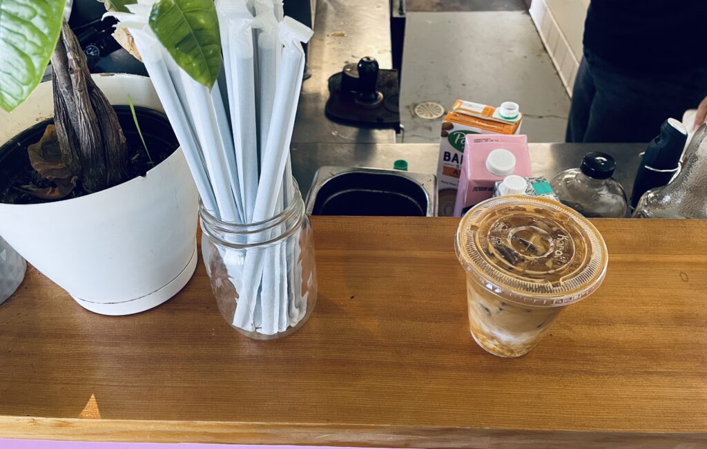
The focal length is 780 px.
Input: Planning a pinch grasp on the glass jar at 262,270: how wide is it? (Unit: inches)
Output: To fit around the glass jar at 262,270, the fingers should spread 3.0 inches.
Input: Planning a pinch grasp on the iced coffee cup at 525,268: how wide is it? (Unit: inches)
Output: To fit around the iced coffee cup at 525,268, the fingers should spread 4.0 inches.
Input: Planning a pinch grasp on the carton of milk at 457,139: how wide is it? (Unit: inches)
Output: To fit around the carton of milk at 457,139, the fingers should spread 3.0 inches.
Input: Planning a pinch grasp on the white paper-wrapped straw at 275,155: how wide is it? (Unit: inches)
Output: To fit around the white paper-wrapped straw at 275,155, the fingers should spread 0.5 inches.
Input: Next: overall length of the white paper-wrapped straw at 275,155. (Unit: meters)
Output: The physical length of the white paper-wrapped straw at 275,155 comes to roughly 0.176 meters.
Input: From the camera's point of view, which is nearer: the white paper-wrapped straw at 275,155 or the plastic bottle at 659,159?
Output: From the camera's viewpoint, the closer of the white paper-wrapped straw at 275,155 and the plastic bottle at 659,159 is the white paper-wrapped straw.
